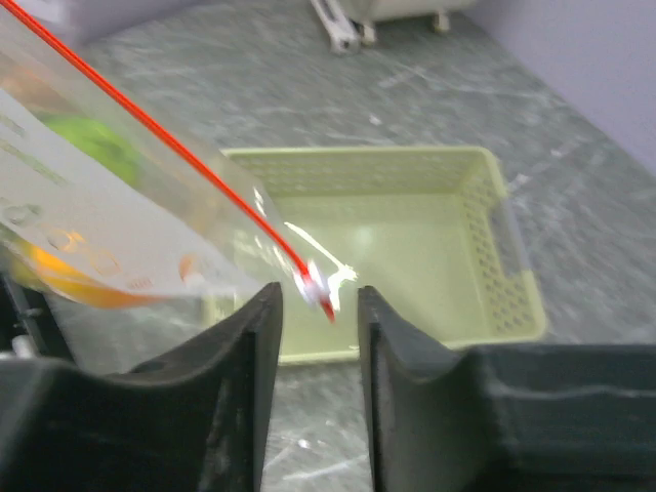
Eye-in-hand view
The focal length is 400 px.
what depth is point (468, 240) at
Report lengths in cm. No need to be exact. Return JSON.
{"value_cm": 46}
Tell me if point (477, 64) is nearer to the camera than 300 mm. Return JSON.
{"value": false}
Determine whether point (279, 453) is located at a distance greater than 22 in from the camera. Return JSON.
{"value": false}
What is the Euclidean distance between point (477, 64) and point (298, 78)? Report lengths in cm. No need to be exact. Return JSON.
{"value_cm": 27}
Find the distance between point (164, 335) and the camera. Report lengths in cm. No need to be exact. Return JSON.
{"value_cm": 40}
